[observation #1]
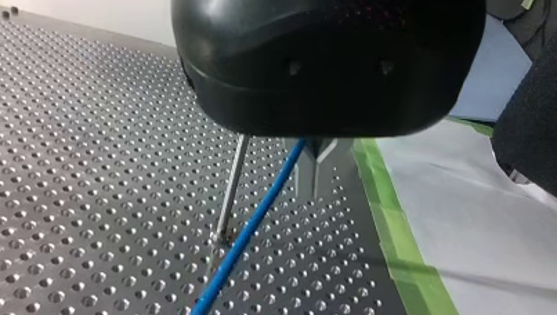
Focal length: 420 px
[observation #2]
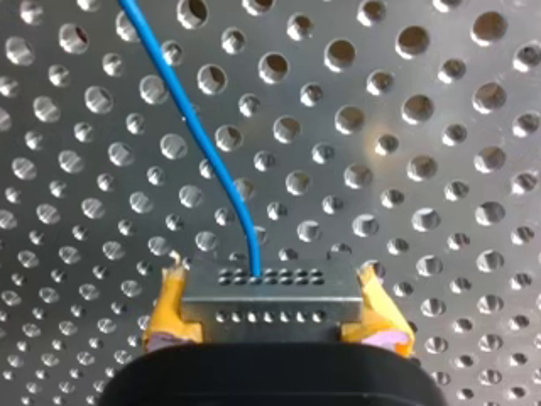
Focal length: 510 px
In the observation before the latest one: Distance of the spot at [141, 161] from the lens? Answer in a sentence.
Relative to the camera, the spot at [141, 161] sits at a depth of 41.6 cm.
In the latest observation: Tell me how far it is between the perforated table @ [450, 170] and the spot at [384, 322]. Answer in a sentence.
As the crow flies, the perforated table @ [450, 170] to the spot at [384, 322] is 7.1 cm.
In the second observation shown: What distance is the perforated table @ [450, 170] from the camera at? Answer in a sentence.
The perforated table @ [450, 170] appears at a camera distance of 16.5 cm.
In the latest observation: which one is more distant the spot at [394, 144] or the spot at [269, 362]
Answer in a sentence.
From the camera's viewpoint, the farther of the spot at [394, 144] and the spot at [269, 362] is the spot at [394, 144].
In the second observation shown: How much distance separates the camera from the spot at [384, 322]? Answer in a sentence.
The spot at [384, 322] appears at a camera distance of 11.3 cm.
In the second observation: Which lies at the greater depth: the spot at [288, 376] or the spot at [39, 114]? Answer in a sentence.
Between the spot at [288, 376] and the spot at [39, 114], the more distant from the lens is the spot at [39, 114].
